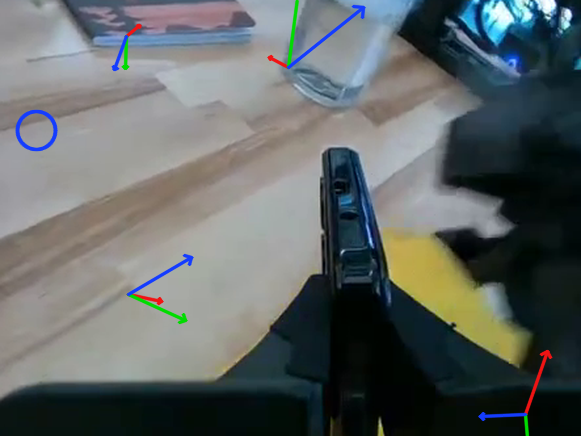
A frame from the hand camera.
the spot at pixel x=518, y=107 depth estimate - 6.5 inches
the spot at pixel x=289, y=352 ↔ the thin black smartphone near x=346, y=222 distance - 1.5 inches
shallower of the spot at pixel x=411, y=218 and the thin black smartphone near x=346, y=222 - The thin black smartphone near x=346, y=222
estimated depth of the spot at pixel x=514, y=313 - 7.2 inches
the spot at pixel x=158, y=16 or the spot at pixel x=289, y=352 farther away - The spot at pixel x=158, y=16
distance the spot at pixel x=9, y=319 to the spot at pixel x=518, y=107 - 9.4 inches
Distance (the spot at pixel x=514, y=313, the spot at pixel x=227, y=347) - 5.5 inches
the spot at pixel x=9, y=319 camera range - 7.7 inches
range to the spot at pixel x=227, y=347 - 8.7 inches
